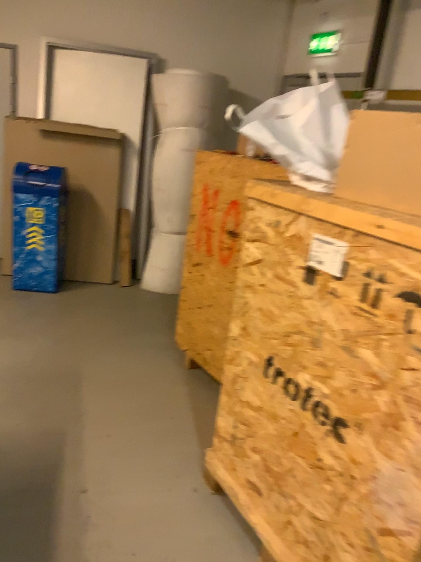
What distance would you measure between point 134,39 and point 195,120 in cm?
107

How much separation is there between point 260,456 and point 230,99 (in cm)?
382

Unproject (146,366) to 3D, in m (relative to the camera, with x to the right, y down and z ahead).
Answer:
(-0.42, 0.61, 3.11)

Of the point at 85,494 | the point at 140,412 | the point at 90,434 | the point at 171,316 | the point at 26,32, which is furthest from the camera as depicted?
the point at 26,32

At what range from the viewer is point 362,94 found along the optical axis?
3736 mm

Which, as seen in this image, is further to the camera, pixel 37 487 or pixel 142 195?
pixel 142 195

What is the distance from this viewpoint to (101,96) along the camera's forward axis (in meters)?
4.36

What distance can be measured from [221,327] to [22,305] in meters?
1.91

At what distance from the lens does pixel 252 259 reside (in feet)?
5.72

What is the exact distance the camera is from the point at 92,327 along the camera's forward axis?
11.8ft

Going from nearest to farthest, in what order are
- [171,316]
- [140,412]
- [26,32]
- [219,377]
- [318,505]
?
[318,505] → [140,412] → [219,377] → [171,316] → [26,32]

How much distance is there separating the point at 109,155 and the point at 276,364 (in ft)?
10.6

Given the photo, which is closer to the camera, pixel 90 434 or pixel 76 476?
pixel 76 476

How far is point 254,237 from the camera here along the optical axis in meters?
1.72

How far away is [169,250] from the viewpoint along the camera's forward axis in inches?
173

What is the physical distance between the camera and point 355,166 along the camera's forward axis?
1.36 meters

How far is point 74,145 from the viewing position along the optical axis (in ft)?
13.9

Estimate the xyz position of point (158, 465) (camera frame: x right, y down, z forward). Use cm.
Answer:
(-24, 90, 220)

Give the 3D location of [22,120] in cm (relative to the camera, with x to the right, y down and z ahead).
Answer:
(-169, -139, 420)

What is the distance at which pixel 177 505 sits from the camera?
198 centimetres

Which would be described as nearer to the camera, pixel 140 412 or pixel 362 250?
pixel 362 250

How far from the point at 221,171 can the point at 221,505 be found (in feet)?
5.56

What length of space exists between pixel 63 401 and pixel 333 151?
1944 mm
